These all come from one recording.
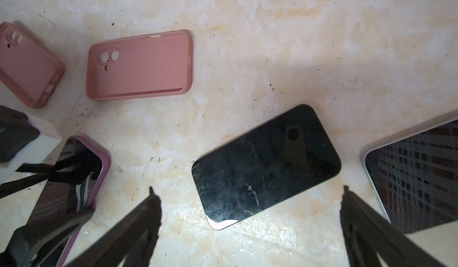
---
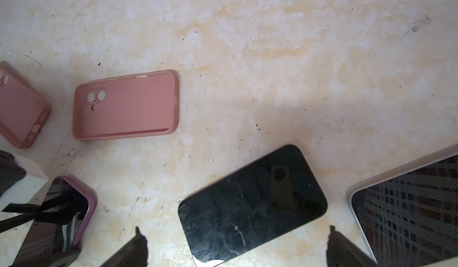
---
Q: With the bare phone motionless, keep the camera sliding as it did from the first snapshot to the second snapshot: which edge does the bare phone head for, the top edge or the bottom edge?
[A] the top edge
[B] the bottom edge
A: [B]
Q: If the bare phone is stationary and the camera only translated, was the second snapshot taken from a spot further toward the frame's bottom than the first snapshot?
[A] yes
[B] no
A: [B]
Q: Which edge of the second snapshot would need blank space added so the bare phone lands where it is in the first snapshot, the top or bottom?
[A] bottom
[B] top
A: [A]
